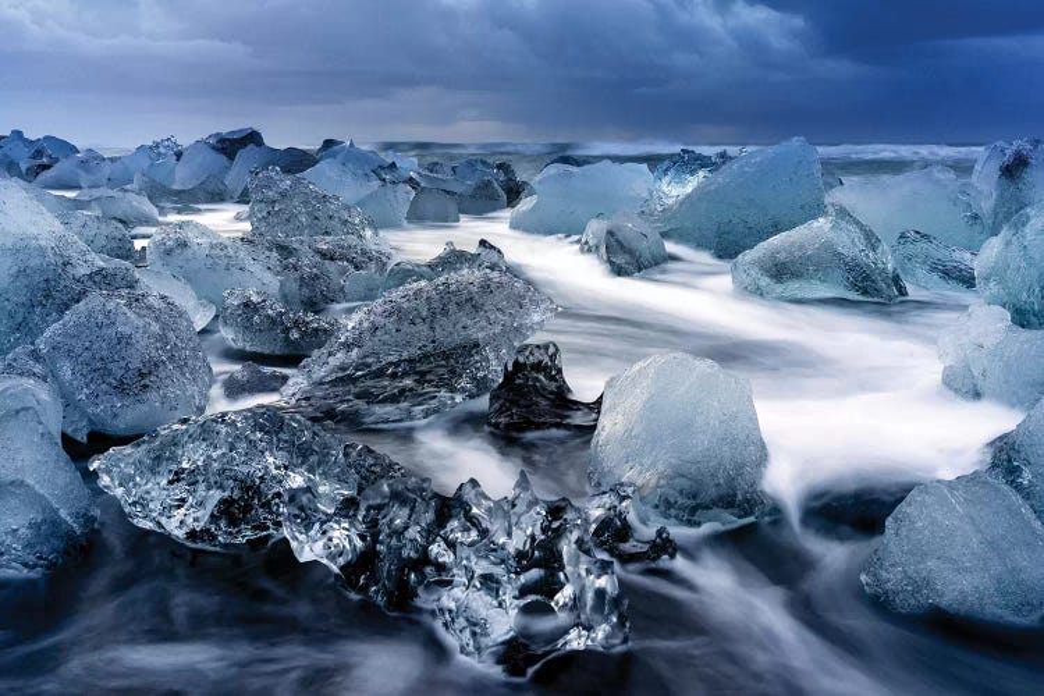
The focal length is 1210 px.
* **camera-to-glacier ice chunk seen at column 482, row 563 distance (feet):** 7.4
